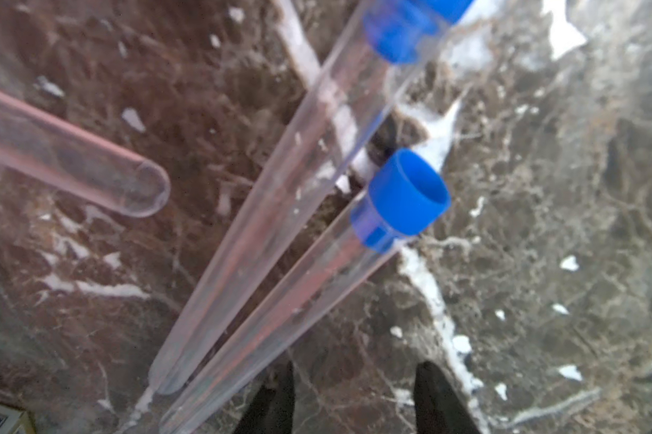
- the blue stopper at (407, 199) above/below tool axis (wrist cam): Up: 2.0in
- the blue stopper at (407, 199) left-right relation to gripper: Right
